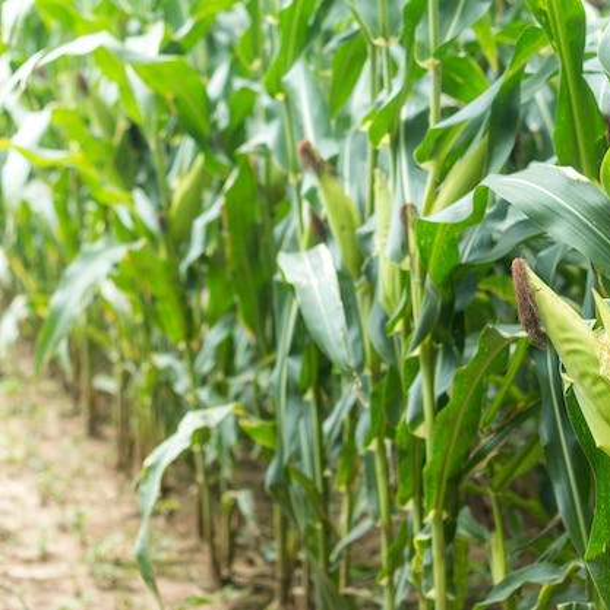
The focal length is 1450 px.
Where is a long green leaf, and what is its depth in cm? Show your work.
Position in the image: (563, 454)
Opposite edges: (541, 350), (582, 555)
Size in the image = √((582 − 541)² + (555 − 350)²) = 209 px
Physical size ≈ 24.2 cm
Distance = focal length × physical size ÷ size in the image = 1450 × 24.2 ÷ 209 = 167.9 cm
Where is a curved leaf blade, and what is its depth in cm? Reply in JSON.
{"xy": [572, 217], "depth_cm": 145.8}
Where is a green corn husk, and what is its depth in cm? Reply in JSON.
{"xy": [582, 359], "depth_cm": 140.2}
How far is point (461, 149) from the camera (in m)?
1.823
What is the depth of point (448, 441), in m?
1.778
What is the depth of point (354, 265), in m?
2.001
